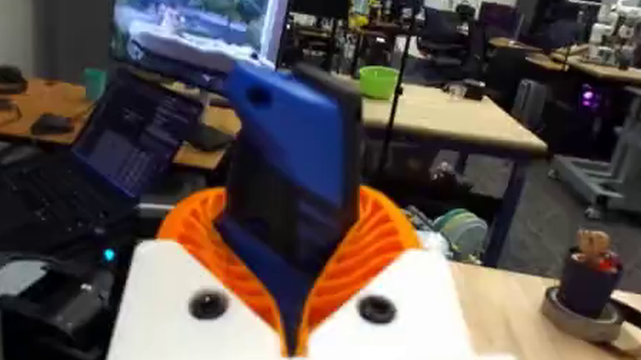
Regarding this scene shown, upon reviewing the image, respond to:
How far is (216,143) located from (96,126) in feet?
1.946

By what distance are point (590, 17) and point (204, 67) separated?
5817 millimetres

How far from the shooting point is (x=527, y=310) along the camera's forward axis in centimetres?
84.7

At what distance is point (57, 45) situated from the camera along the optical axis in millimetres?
3212

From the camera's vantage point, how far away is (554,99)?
5335 millimetres

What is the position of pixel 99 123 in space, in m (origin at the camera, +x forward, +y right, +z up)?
(1.031, -0.453, 0.115)

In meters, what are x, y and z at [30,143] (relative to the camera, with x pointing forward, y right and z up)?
(1.430, -0.830, 0.104)

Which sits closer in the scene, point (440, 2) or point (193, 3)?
point (193, 3)

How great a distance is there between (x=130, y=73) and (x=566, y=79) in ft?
18.129

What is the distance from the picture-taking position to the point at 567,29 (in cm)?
606.3

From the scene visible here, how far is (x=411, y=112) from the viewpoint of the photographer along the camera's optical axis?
2.629 metres

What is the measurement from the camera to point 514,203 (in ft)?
7.955

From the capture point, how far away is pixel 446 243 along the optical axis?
1.055m

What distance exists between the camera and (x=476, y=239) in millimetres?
1223

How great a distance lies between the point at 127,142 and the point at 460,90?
254.3 centimetres

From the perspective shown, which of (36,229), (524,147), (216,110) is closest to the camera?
(36,229)

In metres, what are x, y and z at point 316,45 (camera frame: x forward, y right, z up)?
(5.762, -0.052, 1.499)

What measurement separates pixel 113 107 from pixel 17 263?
2.331 feet

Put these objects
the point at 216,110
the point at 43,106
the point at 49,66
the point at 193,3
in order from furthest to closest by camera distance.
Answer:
the point at 49,66 → the point at 216,110 → the point at 43,106 → the point at 193,3

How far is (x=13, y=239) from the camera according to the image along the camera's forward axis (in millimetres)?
787

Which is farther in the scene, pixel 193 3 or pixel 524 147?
pixel 524 147

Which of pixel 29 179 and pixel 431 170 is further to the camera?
pixel 431 170

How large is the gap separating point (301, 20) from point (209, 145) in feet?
15.085
